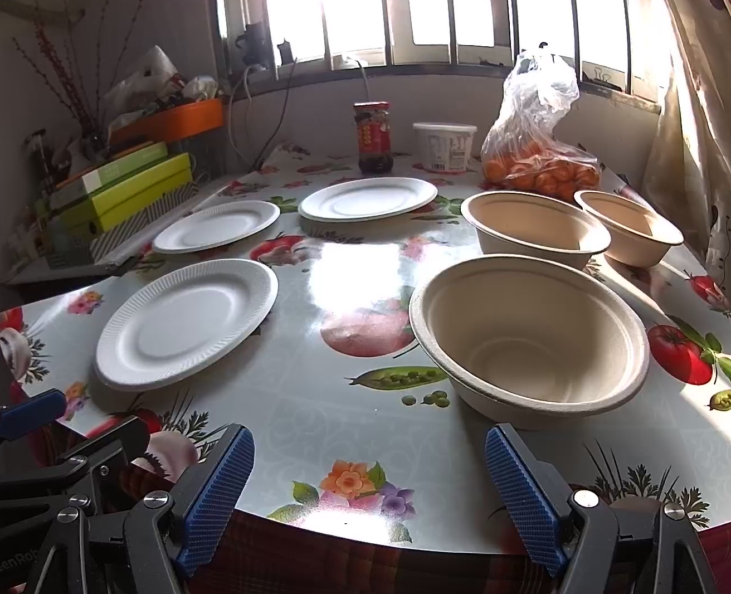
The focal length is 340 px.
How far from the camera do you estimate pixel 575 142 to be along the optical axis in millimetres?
612

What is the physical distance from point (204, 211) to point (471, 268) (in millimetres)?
433

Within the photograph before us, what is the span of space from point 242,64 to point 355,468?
939 millimetres

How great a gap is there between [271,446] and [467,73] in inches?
30.67

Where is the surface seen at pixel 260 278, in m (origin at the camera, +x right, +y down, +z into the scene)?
(-0.091, -0.017, 0.289)

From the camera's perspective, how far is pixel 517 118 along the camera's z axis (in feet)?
1.529

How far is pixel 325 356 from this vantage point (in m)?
0.215

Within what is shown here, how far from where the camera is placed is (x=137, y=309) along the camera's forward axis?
0.925ft

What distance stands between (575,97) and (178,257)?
1.876 ft

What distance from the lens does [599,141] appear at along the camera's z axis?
590mm

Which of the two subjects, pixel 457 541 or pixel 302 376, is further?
pixel 302 376

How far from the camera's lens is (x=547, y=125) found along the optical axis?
44.3 cm

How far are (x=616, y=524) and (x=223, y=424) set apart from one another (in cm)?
18.9

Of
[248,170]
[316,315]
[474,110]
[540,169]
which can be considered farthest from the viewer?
[248,170]

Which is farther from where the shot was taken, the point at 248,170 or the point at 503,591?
the point at 248,170

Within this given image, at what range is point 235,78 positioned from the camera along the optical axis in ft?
2.325

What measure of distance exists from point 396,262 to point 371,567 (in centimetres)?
25.0

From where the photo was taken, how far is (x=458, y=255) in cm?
31.4

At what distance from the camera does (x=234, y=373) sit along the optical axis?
0.209m

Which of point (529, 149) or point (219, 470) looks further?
point (529, 149)

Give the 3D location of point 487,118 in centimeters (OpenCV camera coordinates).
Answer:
(26.5, -40.0, 65.2)

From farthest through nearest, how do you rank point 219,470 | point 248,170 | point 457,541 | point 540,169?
point 248,170, point 540,169, point 457,541, point 219,470

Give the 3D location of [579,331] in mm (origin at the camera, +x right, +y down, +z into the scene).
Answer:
(133, 18, 183)
